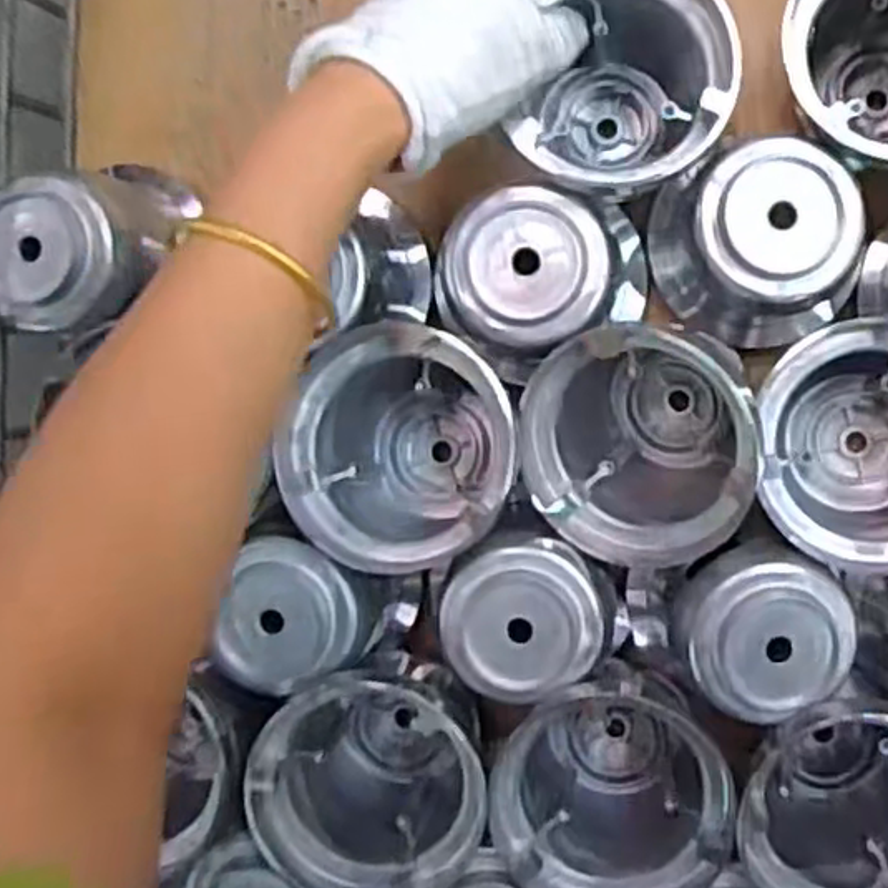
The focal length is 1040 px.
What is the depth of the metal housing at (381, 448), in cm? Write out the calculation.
Edges: (395, 319), (395, 577)
Actual size ≈ 10.7 cm
Size in the image = 577 - 319 = 258 px
Distance = focal length · actual size / size in the image = 1040 · 10.7 / 258 = 43.1 cm
